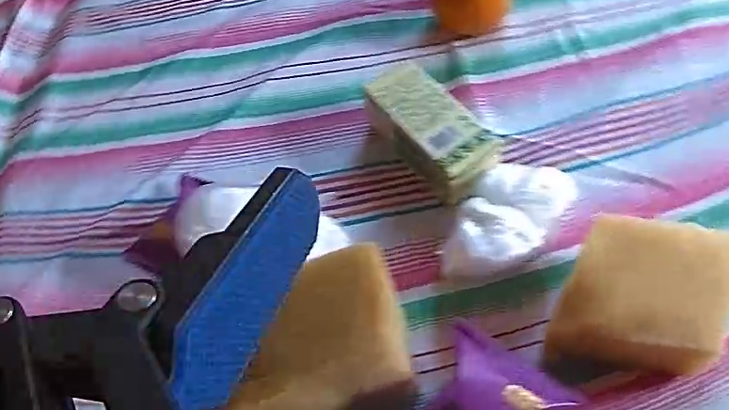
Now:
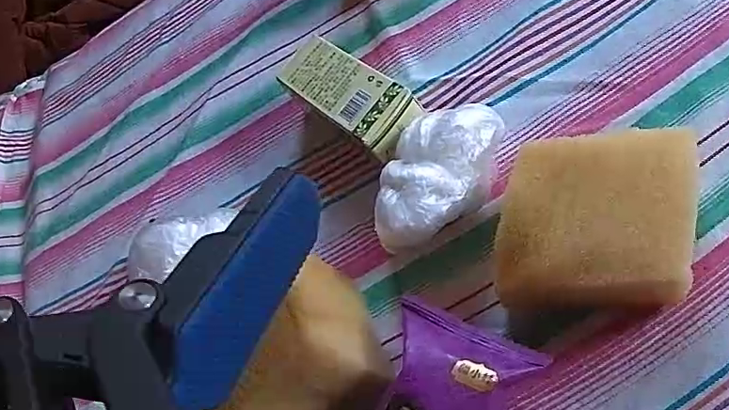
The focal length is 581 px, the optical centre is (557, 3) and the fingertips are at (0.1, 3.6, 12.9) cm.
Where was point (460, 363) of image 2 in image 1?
[511, 386]
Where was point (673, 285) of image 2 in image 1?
[706, 357]
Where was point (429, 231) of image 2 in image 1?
[500, 267]
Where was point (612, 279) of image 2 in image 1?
[659, 341]
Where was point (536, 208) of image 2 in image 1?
[606, 269]
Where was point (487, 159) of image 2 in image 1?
[558, 218]
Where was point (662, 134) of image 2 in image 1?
[718, 235]
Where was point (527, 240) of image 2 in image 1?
[593, 293]
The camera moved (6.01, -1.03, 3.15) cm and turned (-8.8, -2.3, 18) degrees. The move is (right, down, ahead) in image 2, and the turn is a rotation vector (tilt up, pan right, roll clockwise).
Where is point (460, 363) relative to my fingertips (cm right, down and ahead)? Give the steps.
In image 1: (511, 386)
Lens distortion: too large to triangulate
Depth: about 15.7 cm
Right of the camera: about -3.1 cm
Down from the camera: about 11.4 cm
Offset = (right, down, depth) - fingertips = (-3.1, 11.4, 15.7) - (0.1, 3.6, 12.9) = (-3.2, 7.8, 2.8) cm
Is that point where the fingertips would close? no
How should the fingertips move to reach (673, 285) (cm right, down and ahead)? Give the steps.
In image 1: (706, 357)
Lens distortion: too large to triangulate
Depth: about 16.1 cm
Right of the camera: about 3.5 cm
Down from the camera: about 8.7 cm
Offset = (right, down, depth) - fingertips = (3.5, 8.7, 16.1) - (0.1, 3.6, 12.9) = (3.4, 5.1, 3.2) cm
Is that point where the fingertips would close? no
